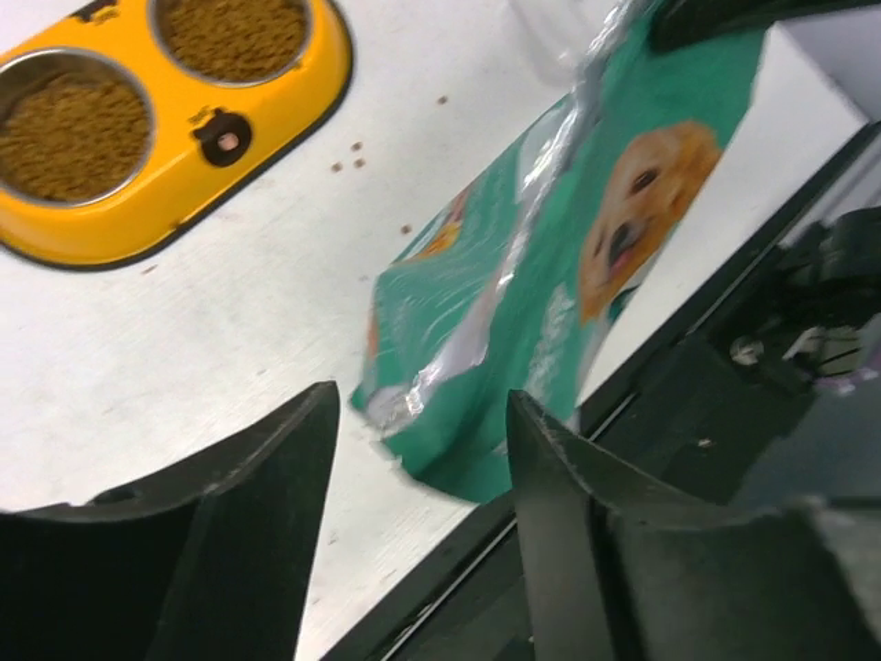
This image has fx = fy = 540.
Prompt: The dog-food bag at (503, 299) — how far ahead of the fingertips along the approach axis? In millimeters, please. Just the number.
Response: 18

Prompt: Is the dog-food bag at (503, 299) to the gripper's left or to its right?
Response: right

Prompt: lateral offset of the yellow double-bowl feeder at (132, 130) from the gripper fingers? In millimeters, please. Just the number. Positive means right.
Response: -254

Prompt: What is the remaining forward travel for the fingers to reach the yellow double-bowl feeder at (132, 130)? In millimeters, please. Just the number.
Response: 330

